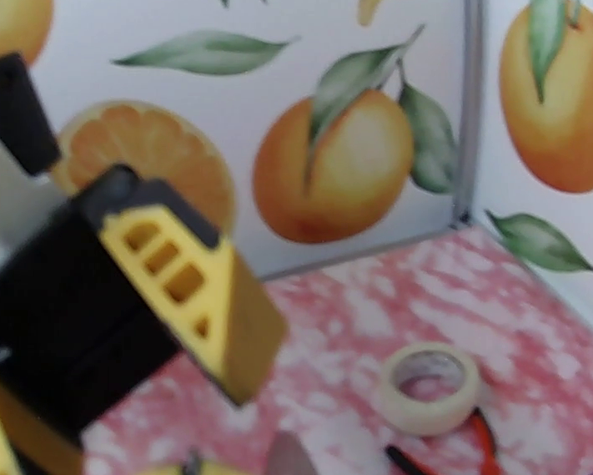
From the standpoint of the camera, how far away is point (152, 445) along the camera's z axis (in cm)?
56.6

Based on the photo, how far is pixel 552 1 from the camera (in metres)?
0.655

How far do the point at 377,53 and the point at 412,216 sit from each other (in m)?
0.305

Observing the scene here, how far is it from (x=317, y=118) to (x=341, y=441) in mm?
461

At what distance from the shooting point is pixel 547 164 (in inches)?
30.12

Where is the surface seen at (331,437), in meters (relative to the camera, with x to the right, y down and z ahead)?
(0.044, 0.215, 0.578)

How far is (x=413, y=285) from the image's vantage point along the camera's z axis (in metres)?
0.797

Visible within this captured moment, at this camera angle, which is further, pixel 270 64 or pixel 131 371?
pixel 270 64

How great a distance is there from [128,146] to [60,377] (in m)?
0.596

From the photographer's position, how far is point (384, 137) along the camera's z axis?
87.2 centimetres

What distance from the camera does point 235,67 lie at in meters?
0.730

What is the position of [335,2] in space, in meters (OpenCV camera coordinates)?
(0.065, -0.326, 0.734)

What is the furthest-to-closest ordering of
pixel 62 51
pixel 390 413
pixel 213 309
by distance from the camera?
1. pixel 62 51
2. pixel 390 413
3. pixel 213 309

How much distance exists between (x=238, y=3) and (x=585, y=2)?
47.3 centimetres

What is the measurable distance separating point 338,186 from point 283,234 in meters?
0.115

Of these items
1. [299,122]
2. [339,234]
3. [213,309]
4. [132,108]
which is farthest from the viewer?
[339,234]

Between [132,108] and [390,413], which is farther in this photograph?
[132,108]

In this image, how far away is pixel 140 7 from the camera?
64.4 cm

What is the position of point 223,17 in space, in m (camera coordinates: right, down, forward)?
(-0.088, -0.288, 0.690)

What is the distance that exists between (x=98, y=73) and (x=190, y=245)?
0.608 meters

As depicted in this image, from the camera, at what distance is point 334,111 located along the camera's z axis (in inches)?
32.18

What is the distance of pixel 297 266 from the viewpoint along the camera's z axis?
36.86 inches

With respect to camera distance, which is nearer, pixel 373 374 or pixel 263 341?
pixel 263 341
